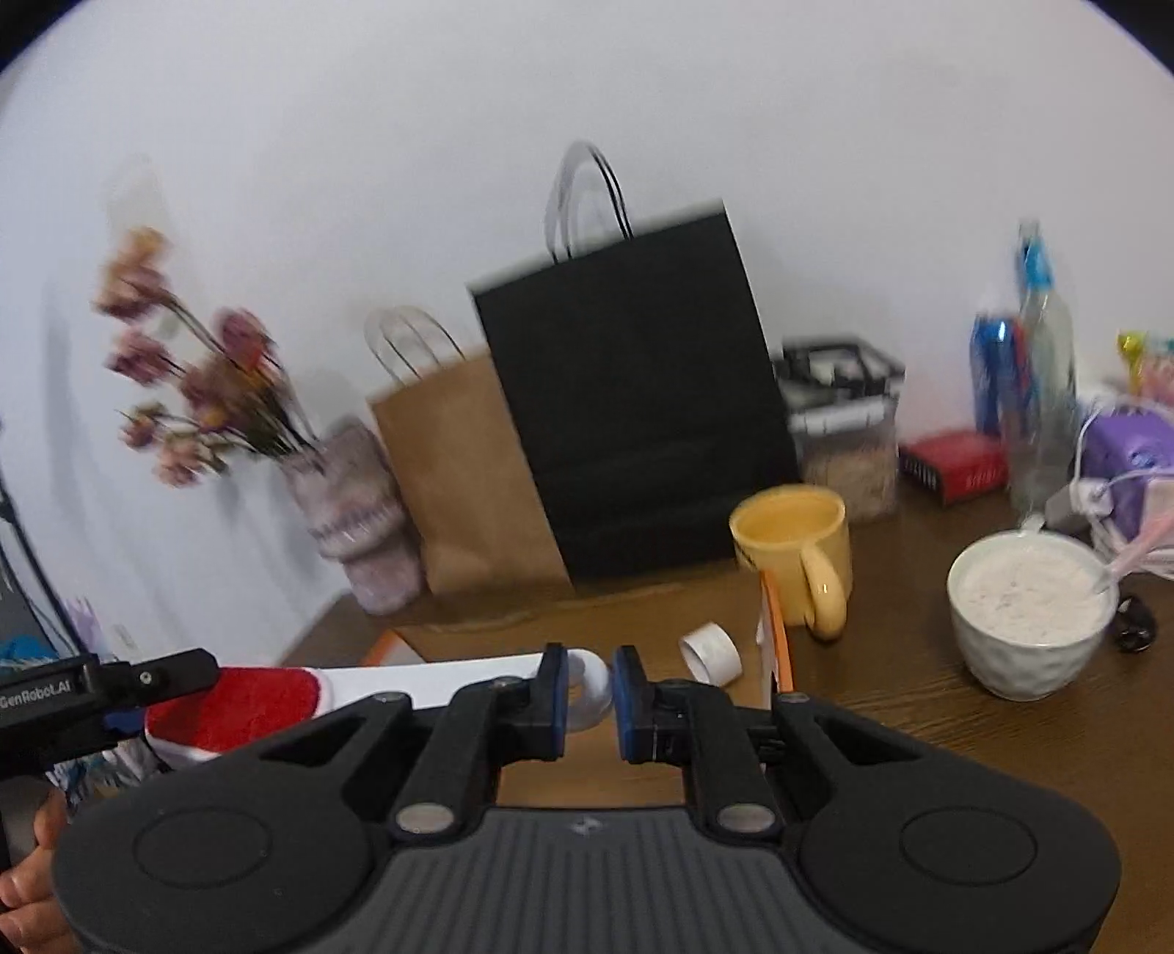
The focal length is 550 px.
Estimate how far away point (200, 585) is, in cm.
96.9
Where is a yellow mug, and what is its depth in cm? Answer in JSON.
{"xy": [795, 555], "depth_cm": 37.9}
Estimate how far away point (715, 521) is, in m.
0.53
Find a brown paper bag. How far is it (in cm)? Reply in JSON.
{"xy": [459, 470], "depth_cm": 61.6}
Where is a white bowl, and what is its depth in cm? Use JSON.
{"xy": [1026, 610], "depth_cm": 25.1}
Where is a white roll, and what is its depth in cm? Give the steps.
Pixel: (711, 652)
Edges: (697, 629), (726, 686)
Size in pixels = sqrt((726 - 697)^2 + (686 - 629)^2) = 64 px
True size ≈ 4.5 cm
Depth = focal length * true size / size in pixels = 550 * 4.5 / 64 = 38.7 cm
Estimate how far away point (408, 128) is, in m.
0.49
